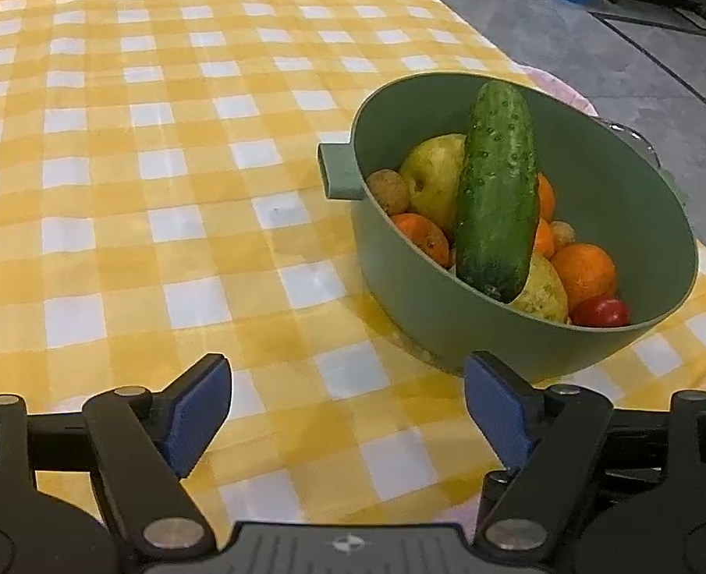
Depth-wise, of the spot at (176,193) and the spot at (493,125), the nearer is the spot at (493,125).
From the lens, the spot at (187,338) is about 10 in away.
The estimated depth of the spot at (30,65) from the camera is 15 in.
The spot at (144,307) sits 11 in from the camera.
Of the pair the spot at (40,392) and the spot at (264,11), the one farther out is the spot at (264,11).
